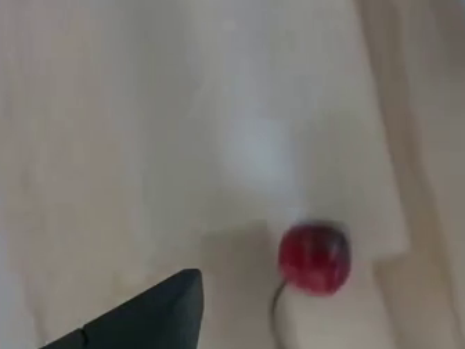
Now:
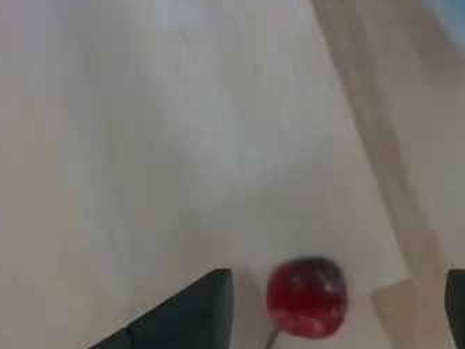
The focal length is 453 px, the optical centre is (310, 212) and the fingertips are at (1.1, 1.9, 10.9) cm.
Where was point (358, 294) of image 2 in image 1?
[360, 258]
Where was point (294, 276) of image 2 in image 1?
[304, 238]
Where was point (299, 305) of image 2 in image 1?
[306, 265]
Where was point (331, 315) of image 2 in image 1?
[334, 276]
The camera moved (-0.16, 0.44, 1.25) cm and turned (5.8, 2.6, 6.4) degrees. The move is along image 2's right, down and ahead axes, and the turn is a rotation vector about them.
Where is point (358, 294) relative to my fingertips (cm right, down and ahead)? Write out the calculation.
Same point in image 1: (360, 258)
Lens distortion: small, but there's too little parallax to triangulate reliably
Depth ~ 13.3 cm
Right of the camera = (x - centre x) * depth / focal length = (358 - 310) * 13.3 / 453 = 1.4 cm
Down from the camera = (y - centre y) * depth / focal length = (294 - 212) * 13.3 / 453 = 2.4 cm
From the fingertips = (right, down, depth) - fingertips = (1.4, 2.4, 13.3) - (1.1, 1.9, 10.9) = (0.3, 0.5, 2.4) cm
Between the fingers? no
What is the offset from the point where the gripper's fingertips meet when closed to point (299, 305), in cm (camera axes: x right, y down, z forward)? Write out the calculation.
Same point in image 1: (306, 265)
Lens distortion: small
Corrected for the turn = (306, 265) rotated by (-5.8, -2.6, -6.4) degrees = (294, 313)
Parallax in y = 313 - 305 = 8 px, too small to triangulate
Depth ~ 12.3 cm
Right of the camera = (x - centre x) * depth / focal length = (299 - 310) * 12.3 / 453 = -0.3 cm
Down from the camera = (y - centre y) * depth / focal length = (305 - 212) * 12.3 / 453 = 2.5 cm
From the fingertips = (right, down, depth) - fingertips = (-0.3, 2.5, 12.3) - (1.1, 1.9, 10.9) = (-1.4, 0.6, 1.4) cm
Between the fingers? maybe
